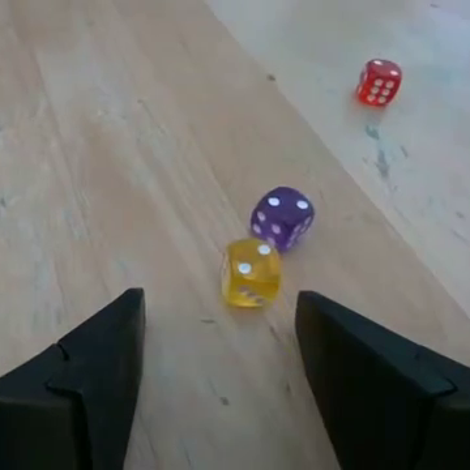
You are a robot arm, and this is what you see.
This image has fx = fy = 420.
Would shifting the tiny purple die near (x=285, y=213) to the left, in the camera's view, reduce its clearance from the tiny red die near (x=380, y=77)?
No
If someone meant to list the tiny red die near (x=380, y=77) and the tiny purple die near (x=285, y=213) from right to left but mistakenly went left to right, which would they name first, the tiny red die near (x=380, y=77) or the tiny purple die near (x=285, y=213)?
The tiny purple die
